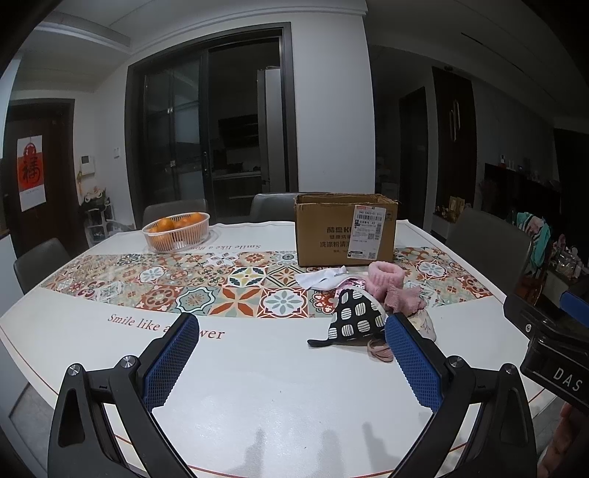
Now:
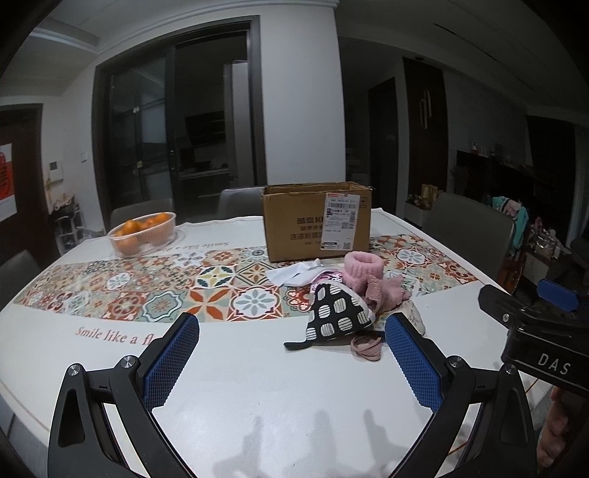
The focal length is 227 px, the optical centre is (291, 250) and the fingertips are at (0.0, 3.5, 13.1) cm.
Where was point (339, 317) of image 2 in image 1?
[359, 319]
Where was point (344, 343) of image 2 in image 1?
[361, 343]
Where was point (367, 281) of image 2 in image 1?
[386, 289]
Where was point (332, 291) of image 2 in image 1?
[355, 296]
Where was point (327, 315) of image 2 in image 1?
[348, 317]
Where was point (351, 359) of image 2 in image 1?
[366, 358]
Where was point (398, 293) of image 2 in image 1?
[415, 302]
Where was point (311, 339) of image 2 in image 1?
[332, 338]
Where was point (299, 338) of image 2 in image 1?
[322, 337]
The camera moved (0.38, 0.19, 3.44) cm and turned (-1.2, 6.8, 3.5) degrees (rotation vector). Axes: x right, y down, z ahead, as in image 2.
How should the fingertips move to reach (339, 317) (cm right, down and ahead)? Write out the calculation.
In image 1: (359, 319)
Lens distortion: small
With the camera's turn undone = (359, 319) rotated by (1.2, -6.8, -3.5) degrees = (334, 309)
Parallax in y = 309 - 317 = -8 px, too small to triangulate
Depth by eye ~ 25.9 cm
Right of the camera ~ 5.7 cm
Down from the camera ~ 8.1 cm
Offset = (right, down, depth) - fingertips = (5.7, 8.1, 25.9) - (0.0, 3.5, 13.1) = (5.7, 4.6, 12.8) cm
Between the fingers? no
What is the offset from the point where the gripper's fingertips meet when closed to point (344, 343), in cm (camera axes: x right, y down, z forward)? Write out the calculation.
In image 1: (361, 343)
Lens distortion: too large to triangulate
Depth by eye ~ 28.0 cm
Right of the camera ~ 7.0 cm
Down from the camera ~ 12.5 cm
Offset = (right, down, depth) - fingertips = (7.0, 12.5, 28.0) - (0.0, 3.5, 13.1) = (7.0, 9.0, 14.9) cm
Between the fingers? no
